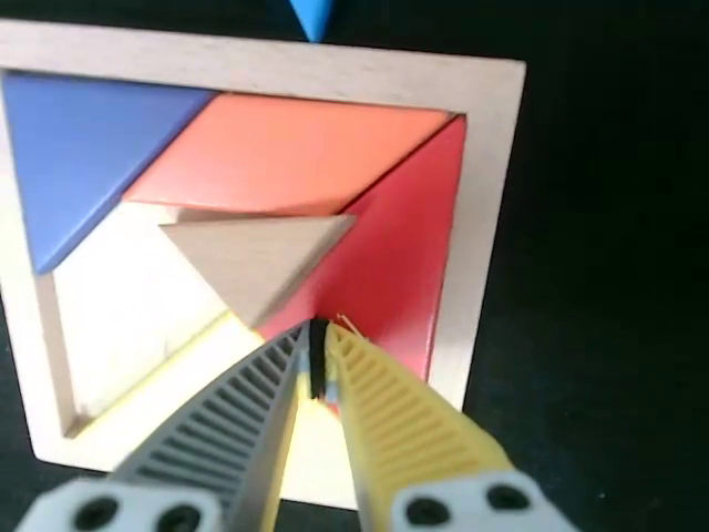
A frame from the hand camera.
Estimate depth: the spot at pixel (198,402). 9.4 centimetres
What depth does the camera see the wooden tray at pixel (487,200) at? 10.8 centimetres
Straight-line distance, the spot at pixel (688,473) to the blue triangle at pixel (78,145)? 17.3 centimetres
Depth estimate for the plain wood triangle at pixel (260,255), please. 11.8 centimetres
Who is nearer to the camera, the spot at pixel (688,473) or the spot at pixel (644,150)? The spot at pixel (644,150)
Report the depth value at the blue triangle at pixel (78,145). 11.5 centimetres
